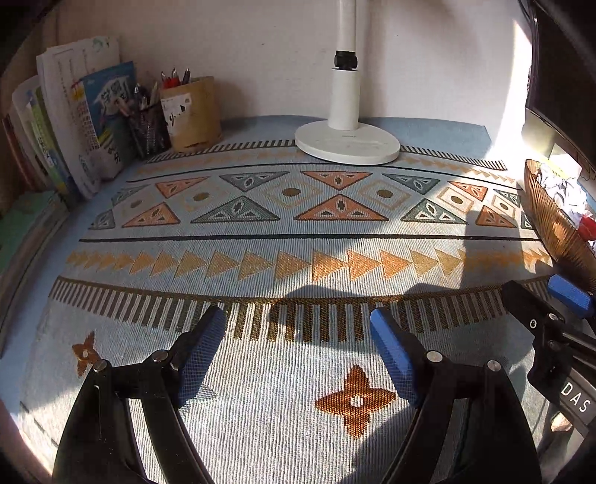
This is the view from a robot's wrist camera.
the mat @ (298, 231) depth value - 0.190 m
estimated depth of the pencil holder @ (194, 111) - 0.276 m
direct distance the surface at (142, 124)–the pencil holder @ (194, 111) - 0.128 m
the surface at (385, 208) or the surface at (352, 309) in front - the surface at (352, 309)
